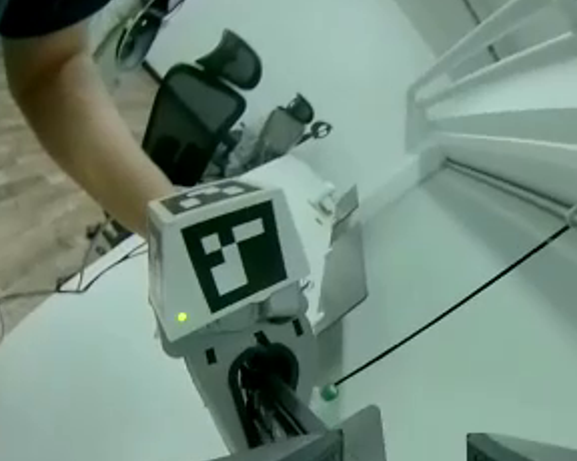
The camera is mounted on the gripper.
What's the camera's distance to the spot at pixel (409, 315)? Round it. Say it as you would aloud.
One hundred five centimetres

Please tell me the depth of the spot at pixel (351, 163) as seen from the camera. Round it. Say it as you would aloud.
Two hundred sixty-six centimetres

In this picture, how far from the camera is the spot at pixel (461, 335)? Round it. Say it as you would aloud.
Seventy-eight centimetres

